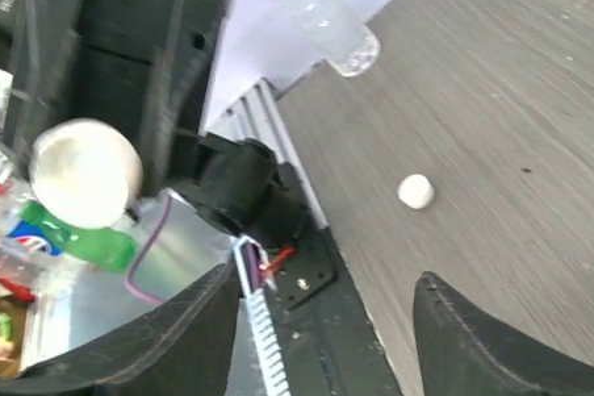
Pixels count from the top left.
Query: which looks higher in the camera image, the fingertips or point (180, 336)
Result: the fingertips
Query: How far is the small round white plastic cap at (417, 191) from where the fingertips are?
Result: about 353 mm
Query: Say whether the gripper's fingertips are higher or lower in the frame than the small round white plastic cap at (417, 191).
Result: lower
